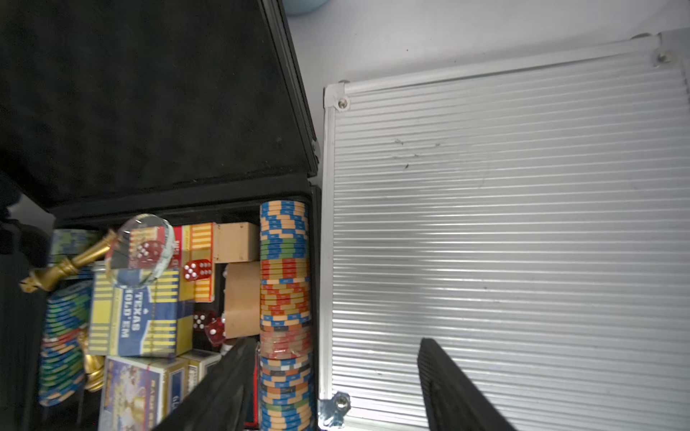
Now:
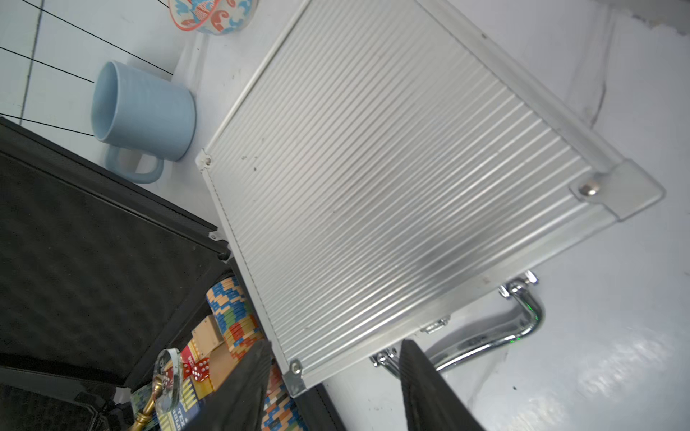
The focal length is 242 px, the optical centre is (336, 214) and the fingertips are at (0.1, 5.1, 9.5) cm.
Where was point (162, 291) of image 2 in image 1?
[196, 151]
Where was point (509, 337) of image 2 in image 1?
out of view
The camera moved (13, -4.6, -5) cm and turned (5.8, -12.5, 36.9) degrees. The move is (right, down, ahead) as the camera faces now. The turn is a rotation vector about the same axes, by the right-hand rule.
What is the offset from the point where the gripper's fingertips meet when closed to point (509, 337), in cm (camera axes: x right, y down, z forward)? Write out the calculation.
Same point in image 1: out of view, so can't triangulate
Estimated depth ≈ 15.4 cm
Right of the camera ≈ 11.0 cm
Down from the camera ≈ 7.3 cm
Offset = (right, down, depth) − fingertips = (11.0, 7.3, 15.4) − (0.1, 5.1, 9.5) = (10.9, 2.2, 5.9) cm
Would the fingertips close on that exact spot? no
